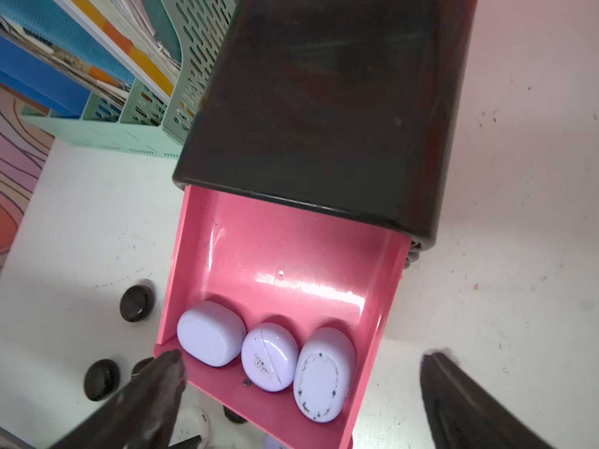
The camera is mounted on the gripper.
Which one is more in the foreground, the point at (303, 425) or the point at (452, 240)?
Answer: point at (303, 425)
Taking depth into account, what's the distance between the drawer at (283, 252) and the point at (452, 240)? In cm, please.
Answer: 20.9
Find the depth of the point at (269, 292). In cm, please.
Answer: 22.2
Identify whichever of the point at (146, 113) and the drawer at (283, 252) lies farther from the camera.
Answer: point at (146, 113)
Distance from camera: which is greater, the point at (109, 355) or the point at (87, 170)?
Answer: point at (87, 170)
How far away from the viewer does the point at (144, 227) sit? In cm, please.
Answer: 41.9
